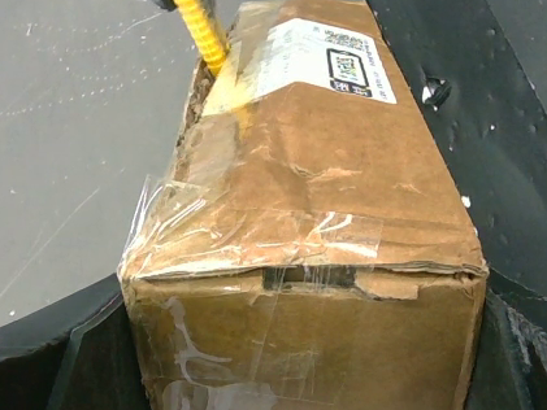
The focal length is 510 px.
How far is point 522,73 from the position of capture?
0.263 meters

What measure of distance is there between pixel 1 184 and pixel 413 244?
1.662 feet

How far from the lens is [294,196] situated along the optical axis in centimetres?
10.3

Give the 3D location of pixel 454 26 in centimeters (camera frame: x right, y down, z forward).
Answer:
(10.6, -10.4, 28.6)

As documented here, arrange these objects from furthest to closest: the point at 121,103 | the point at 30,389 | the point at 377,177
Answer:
the point at 121,103 > the point at 377,177 > the point at 30,389

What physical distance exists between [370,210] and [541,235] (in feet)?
0.638

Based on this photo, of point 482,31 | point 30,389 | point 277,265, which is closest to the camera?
point 30,389

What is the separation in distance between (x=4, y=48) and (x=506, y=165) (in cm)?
50.3

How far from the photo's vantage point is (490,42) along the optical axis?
0.274 metres

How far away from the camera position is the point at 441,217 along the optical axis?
0.102 meters

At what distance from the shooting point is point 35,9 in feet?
1.675

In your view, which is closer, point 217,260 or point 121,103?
point 217,260

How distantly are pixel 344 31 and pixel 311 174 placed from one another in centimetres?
11.4

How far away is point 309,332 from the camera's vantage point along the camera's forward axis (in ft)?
0.317

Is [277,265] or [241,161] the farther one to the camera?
[241,161]

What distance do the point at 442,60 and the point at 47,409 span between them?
27.6cm

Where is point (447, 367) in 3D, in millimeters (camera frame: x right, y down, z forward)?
(35, 32, 99)

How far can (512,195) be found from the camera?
0.263 metres

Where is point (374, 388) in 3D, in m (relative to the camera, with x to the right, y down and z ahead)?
(0.021, 0.037, 0.102)

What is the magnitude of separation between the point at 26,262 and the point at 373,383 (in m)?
0.448

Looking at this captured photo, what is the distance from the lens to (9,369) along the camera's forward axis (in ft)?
0.214

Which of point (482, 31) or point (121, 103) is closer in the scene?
point (482, 31)

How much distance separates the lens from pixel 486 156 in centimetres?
27.2
